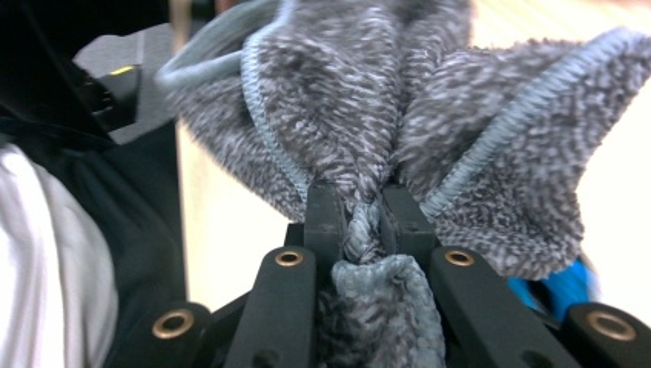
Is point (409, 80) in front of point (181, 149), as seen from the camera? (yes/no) Yes
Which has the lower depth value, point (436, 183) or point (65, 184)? Point (436, 183)
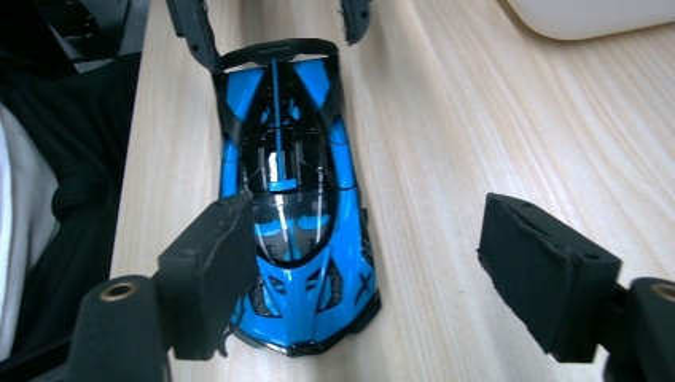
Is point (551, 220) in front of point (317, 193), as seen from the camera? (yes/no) Yes
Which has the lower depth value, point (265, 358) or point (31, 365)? Point (265, 358)
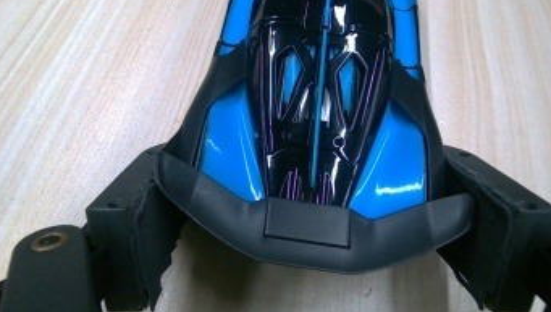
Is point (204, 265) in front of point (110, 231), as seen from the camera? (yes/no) No
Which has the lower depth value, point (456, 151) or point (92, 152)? Point (456, 151)
